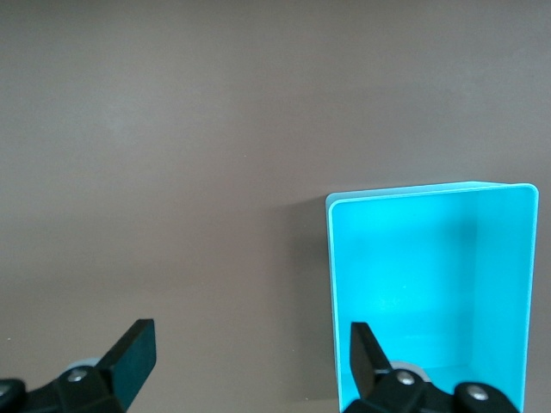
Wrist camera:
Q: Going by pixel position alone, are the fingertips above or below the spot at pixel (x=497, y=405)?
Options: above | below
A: above
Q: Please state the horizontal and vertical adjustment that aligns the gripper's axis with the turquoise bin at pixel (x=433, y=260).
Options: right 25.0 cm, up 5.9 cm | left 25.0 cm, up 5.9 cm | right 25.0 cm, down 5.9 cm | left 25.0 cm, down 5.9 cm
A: right 25.0 cm, down 5.9 cm
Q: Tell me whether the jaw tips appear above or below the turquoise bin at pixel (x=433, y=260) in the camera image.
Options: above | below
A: below
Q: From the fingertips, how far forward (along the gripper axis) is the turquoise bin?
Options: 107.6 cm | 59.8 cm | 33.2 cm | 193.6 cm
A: 33.2 cm
